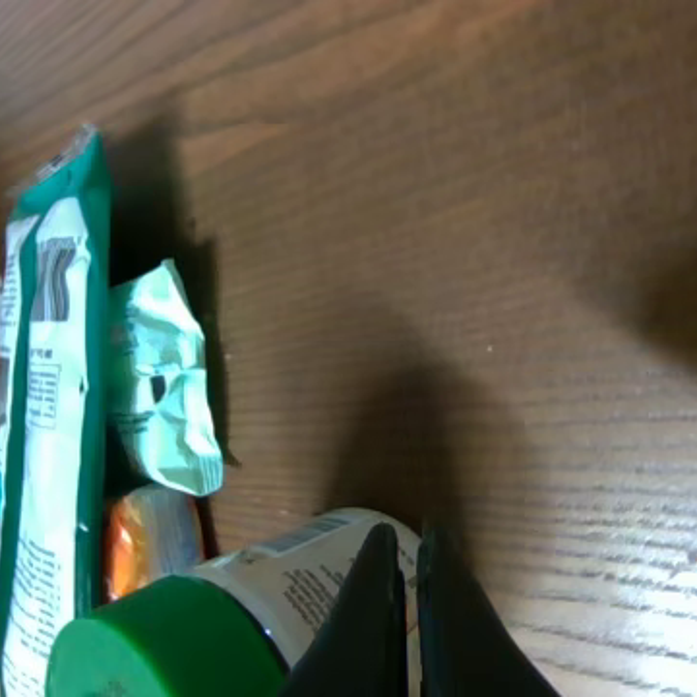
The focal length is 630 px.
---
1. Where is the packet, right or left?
Left
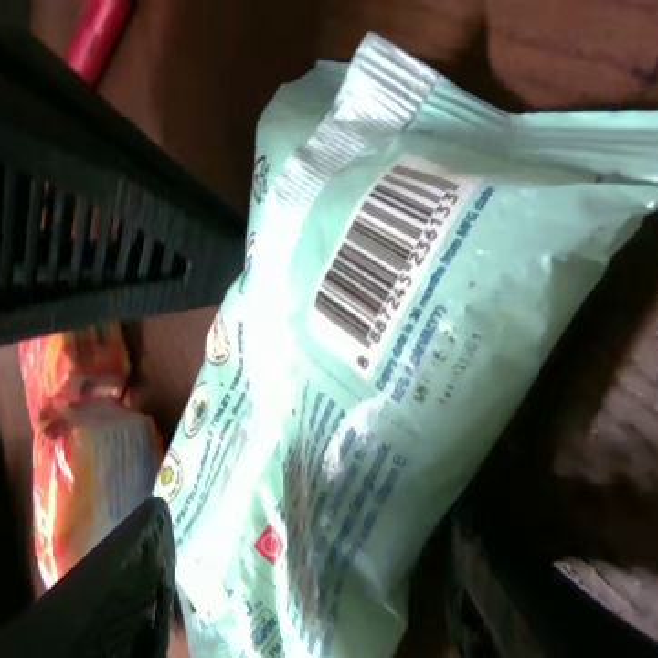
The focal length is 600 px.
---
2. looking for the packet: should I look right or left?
Right
